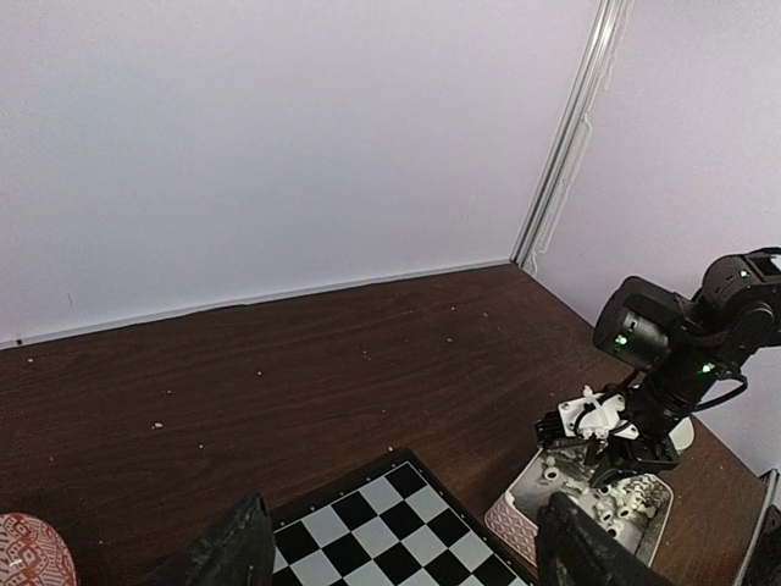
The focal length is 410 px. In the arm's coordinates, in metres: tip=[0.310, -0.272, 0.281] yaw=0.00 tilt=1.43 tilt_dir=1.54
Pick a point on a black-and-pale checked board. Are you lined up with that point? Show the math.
Black-and-pale checked board: pixel (386, 525)
Going straight down, the gripper lands: below the image
Error right in the image ≈ 0.040 m
Error up in the image ≈ 0.125 m
Image right, in the arm's axes = (cos(yaw), sin(yaw)) = (cos(0.00), sin(0.00)) = (1.000, 0.000)
Image up, in the arm's axes = (-sin(yaw), cos(yaw)) = (0.000, 1.000)
Move = error right · image right + error up · image up = 0.040 · (1.000, 0.000) + 0.125 · (0.000, 1.000) = (0.040, 0.125) m
New position = tip + move = (0.310, -0.272) + (0.040, 0.125) = (0.350, -0.147) m
Distance to move = √(0.040² + 0.125²) = 0.131 m
Lined up (within 0.02 m)? 0.131 ≥ 0.02, so no
